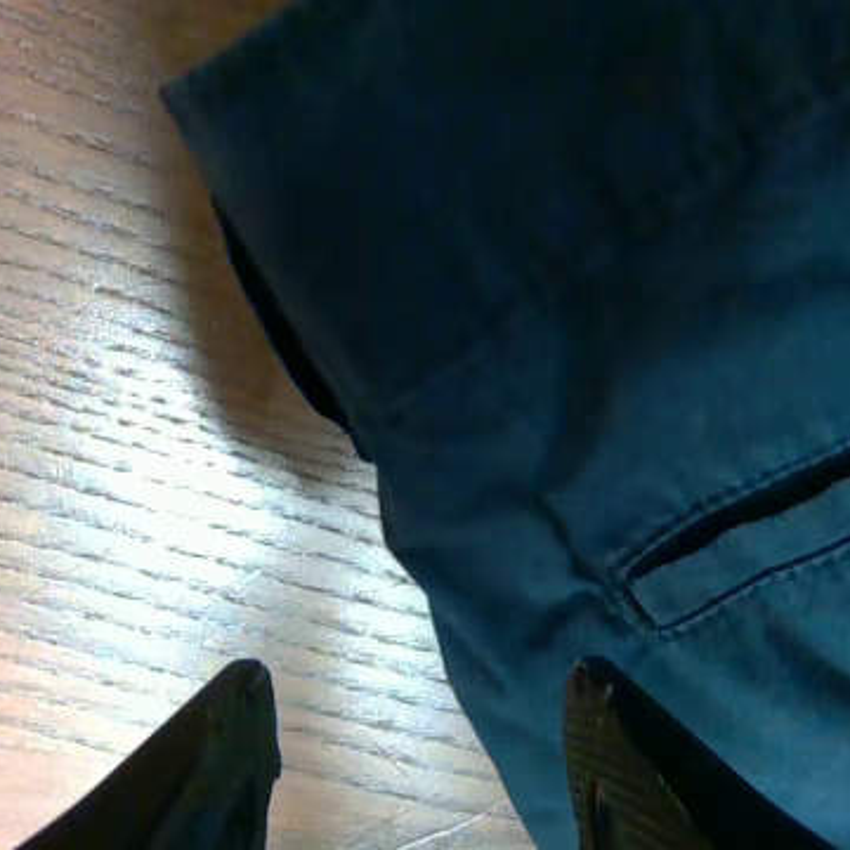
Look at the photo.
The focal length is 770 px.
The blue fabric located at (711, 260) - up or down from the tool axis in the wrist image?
Up
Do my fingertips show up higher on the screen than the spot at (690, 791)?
Yes
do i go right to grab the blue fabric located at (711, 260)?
Yes
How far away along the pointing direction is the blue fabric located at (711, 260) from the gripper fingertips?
~3.1 cm
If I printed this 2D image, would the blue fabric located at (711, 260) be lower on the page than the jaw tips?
No
